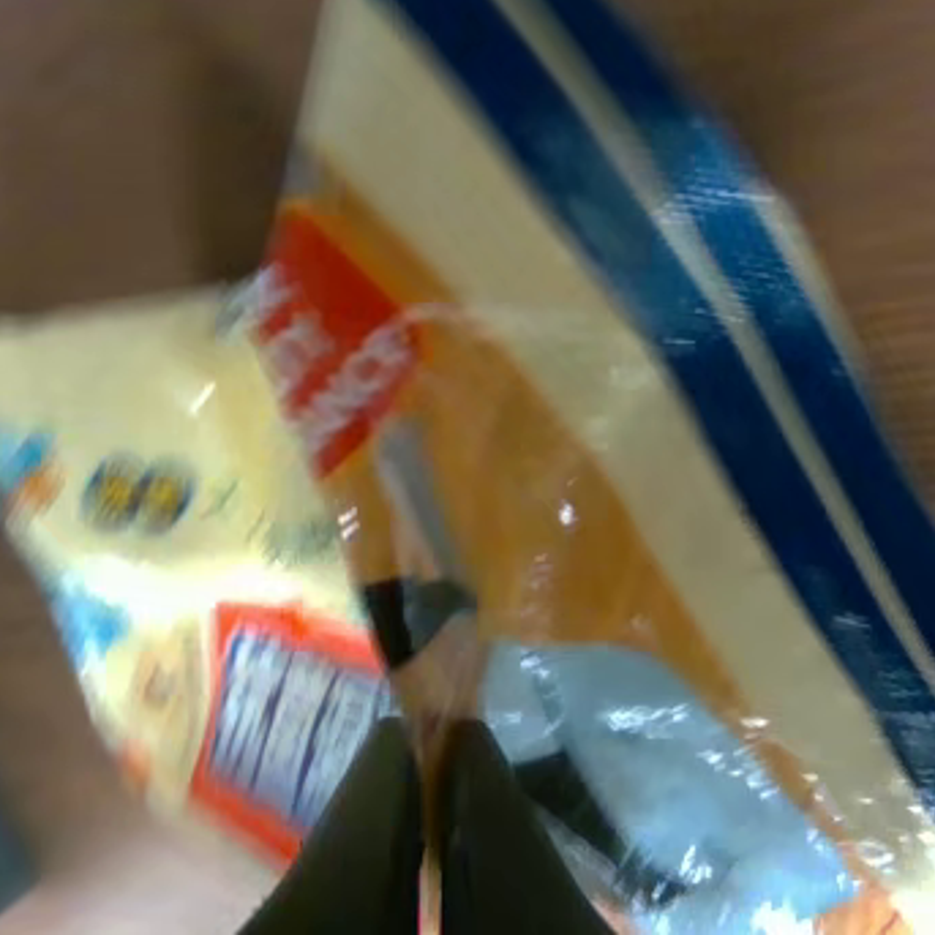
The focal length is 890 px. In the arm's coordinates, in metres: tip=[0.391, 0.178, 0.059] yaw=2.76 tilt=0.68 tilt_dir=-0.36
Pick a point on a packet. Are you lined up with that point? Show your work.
Packet: pixel (546, 325)
Where the gripper would land, going straight down: (677, 531)
Error right in the picture ≈ -0.026 m
Error up in the picture ≈ 0.028 m
Picture right, in the arm's axes = (cos(yaw), sin(yaw)) = (cos(2.76), sin(2.76)) = (-0.928, 0.372)
Picture up, in the arm's axes = (-sin(yaw), cos(yaw)) = (-0.372, -0.928)
Move = error right · picture right + error up · picture up = -0.026 · (-0.928, 0.372) + 0.028 · (-0.372, -0.928) = (0.014, -0.036) m
Goal = tip + move = (0.391, 0.178) + (0.014, -0.036) = (0.405, 0.142) m
Distance to move = √(0.014² + (-0.036)²) = 0.039 m
Lined up (within 0.02 m)? 0.039 ≥ 0.02, so no
